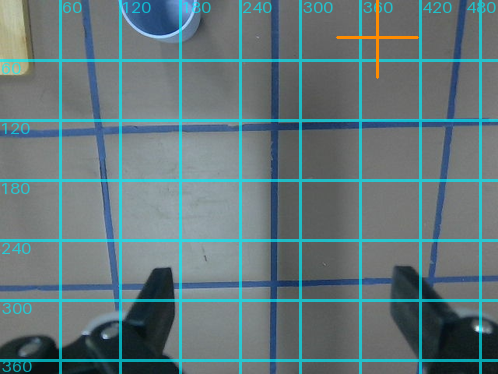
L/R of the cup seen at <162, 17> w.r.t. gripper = left
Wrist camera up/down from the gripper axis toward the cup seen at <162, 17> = up
